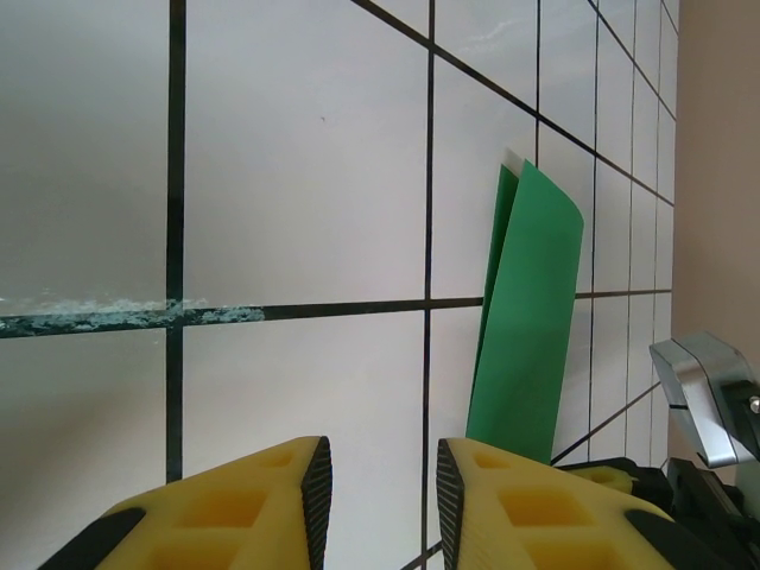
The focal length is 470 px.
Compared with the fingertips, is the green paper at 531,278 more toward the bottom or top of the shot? top
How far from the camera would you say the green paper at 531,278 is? 25.0 cm
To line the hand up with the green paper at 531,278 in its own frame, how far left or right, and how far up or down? 7.9 cm to the right, then 3.4 cm down
